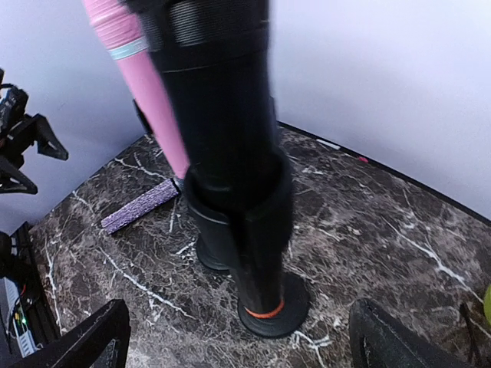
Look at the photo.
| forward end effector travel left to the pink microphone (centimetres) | 10.7 |
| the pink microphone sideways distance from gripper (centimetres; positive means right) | -8.0 |
